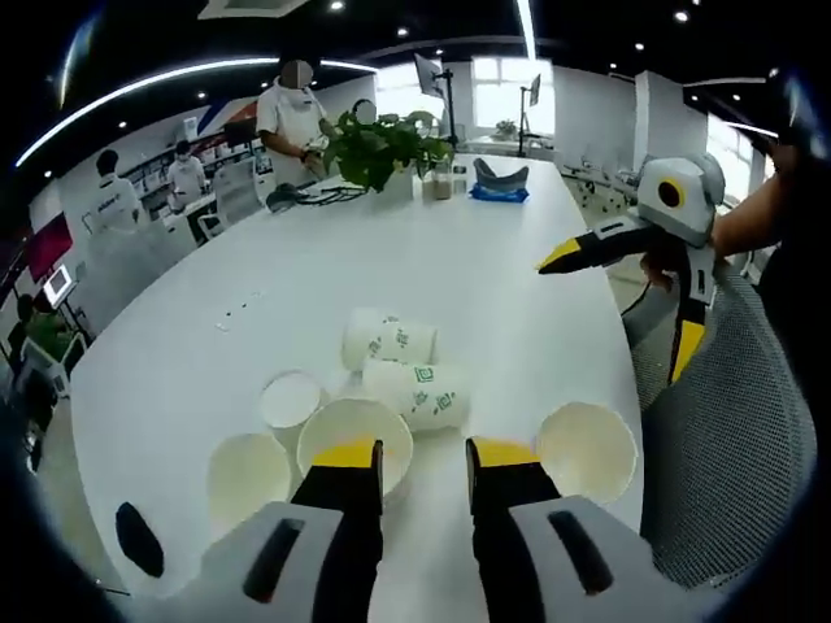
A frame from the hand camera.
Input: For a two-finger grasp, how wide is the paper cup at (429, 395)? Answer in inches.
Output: 2.1 inches.
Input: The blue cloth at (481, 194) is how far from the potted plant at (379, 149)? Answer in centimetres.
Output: 32.6 centimetres.
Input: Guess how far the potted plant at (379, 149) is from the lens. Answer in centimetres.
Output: 62.0 centimetres.
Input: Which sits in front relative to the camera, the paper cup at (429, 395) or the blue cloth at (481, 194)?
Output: The paper cup.
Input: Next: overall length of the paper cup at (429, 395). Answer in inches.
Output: 3.1 inches.
